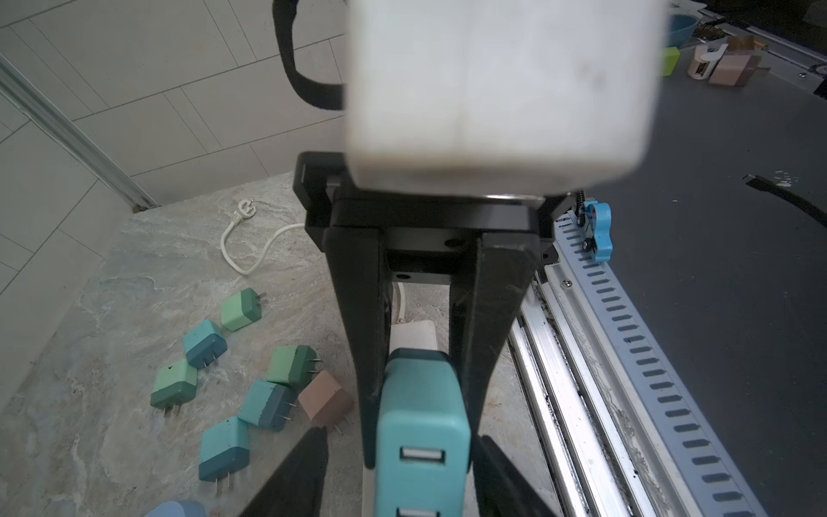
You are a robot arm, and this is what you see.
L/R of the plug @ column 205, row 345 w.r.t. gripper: left
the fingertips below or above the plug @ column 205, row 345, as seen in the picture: below
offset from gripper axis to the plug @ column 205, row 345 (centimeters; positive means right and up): [-24.7, -15.6]
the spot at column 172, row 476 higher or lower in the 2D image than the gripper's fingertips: lower
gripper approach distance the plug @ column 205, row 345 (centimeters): 23.8
